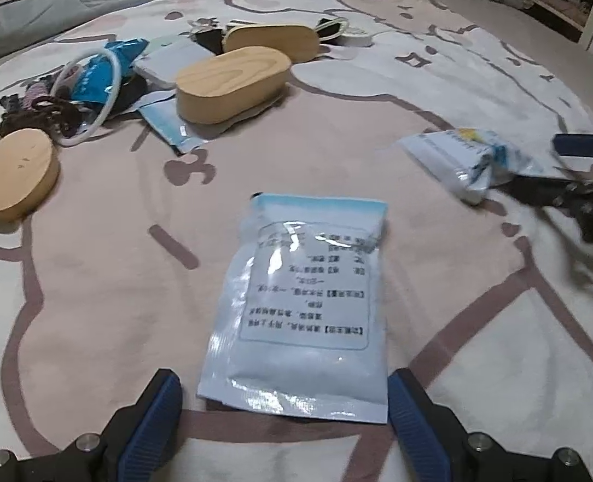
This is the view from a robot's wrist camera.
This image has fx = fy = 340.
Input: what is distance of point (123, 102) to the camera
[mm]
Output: 215 mm.
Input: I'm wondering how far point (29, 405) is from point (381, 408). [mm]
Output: 143 mm.
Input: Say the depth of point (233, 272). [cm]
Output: 13.7 cm.
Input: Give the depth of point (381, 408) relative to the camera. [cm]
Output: 10.4 cm.
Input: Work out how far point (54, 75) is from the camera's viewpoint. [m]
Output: 0.236 m.
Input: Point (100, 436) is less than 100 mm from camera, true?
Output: Yes.
